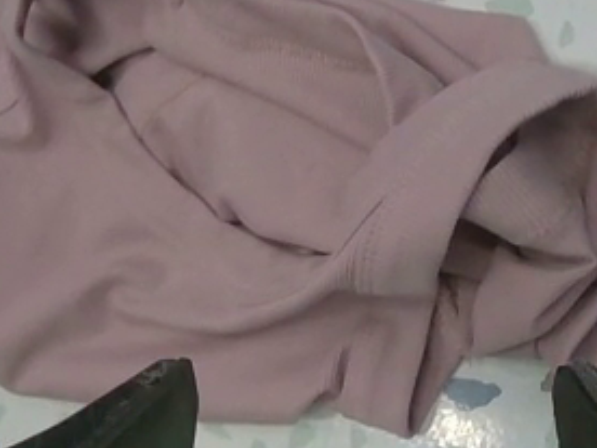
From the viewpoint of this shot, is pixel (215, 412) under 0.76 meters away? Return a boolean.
true
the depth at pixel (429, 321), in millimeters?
281
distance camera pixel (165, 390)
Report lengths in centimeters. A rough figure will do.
13
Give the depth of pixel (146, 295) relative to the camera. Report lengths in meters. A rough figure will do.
0.35
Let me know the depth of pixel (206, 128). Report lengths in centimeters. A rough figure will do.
32
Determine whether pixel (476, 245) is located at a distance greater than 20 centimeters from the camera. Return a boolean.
true
